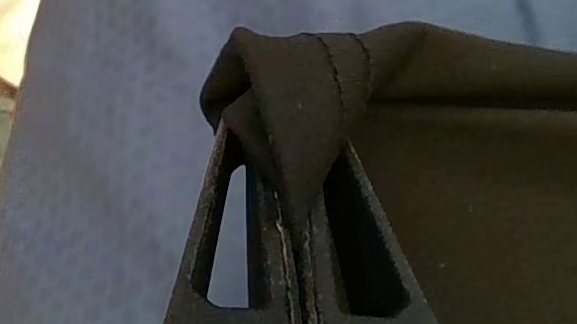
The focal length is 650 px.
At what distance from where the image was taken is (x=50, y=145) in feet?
0.804

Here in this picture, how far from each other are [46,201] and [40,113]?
1.69 inches

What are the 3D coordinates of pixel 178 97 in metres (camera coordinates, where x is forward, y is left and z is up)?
(0.237, 0.041, 0.024)

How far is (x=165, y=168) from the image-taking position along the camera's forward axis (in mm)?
228

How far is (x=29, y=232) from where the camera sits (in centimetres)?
23.1

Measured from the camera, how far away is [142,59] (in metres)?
0.245

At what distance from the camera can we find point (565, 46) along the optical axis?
0.269 m

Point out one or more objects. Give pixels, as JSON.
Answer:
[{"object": "hemmed black cloth", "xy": [299, 95]}]

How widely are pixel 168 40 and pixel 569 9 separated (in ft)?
0.541

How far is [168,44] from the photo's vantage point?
24.6cm

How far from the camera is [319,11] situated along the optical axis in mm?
249

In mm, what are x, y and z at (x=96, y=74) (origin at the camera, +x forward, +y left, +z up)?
(249, 76, 35)

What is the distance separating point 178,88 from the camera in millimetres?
239
